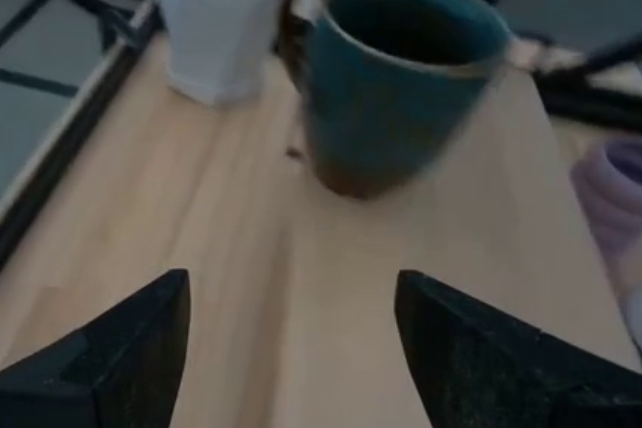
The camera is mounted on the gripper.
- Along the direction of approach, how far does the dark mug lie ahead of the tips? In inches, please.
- 5.3 in
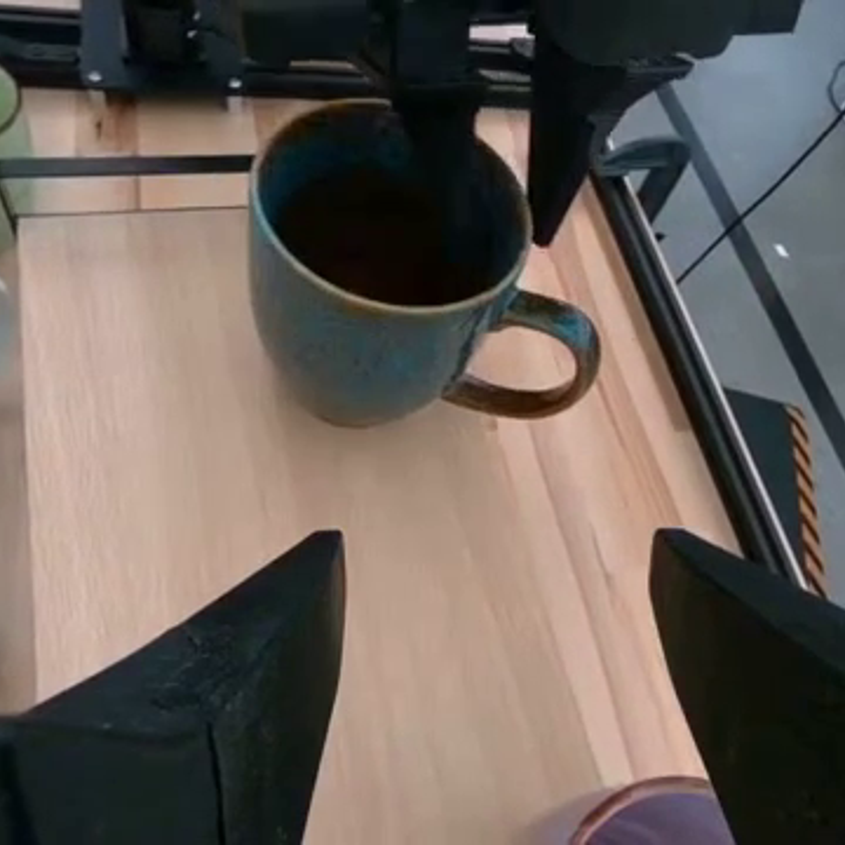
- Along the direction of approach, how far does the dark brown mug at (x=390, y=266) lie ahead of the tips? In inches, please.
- 8.3 in
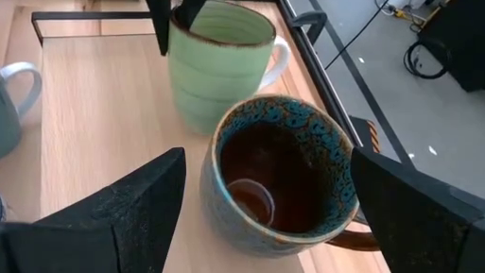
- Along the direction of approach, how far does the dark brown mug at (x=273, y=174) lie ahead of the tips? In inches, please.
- 5.4 in
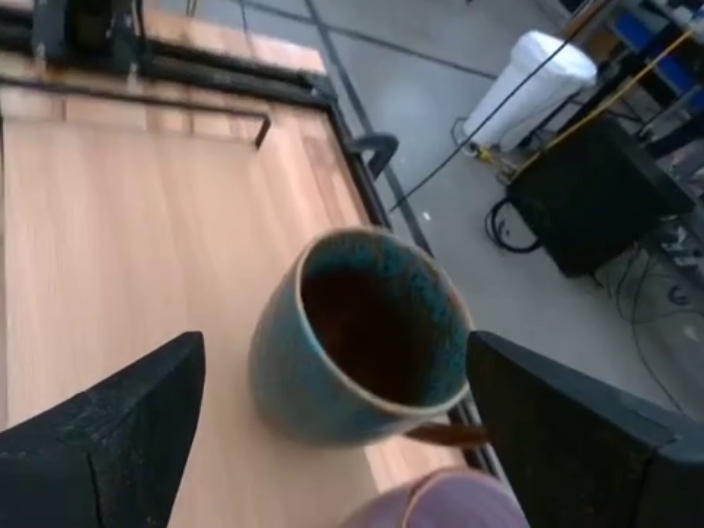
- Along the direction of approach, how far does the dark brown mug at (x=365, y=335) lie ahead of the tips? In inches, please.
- 6.4 in
